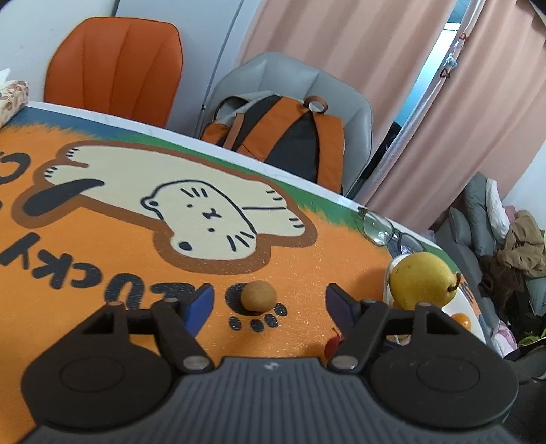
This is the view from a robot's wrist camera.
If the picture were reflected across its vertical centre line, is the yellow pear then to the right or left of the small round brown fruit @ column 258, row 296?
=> Left
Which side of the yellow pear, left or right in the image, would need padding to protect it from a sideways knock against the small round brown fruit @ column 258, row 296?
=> Left
